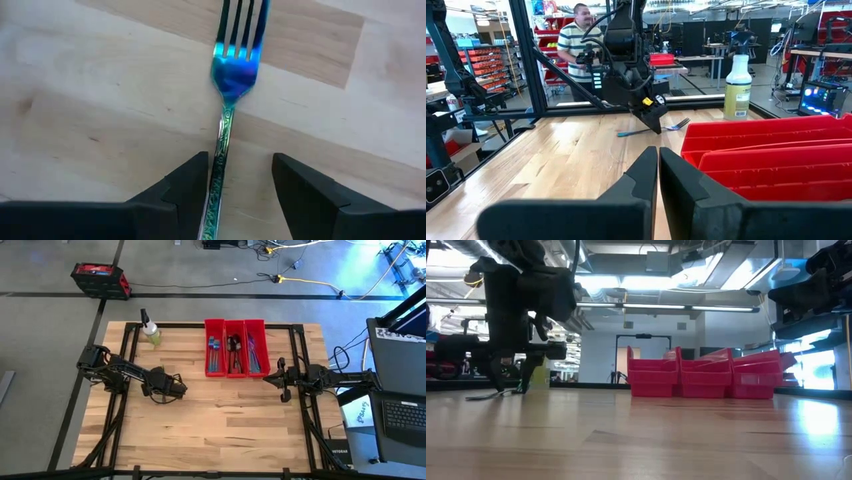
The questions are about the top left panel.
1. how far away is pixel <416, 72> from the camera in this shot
12.7 cm from the camera.
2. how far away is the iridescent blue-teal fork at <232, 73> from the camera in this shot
11.3 cm from the camera.
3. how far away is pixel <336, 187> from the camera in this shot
6.5 cm from the camera.
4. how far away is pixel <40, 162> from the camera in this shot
11.6 cm from the camera.
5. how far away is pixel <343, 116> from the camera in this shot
12.5 cm from the camera.
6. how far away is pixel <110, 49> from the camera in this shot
11.8 cm from the camera.
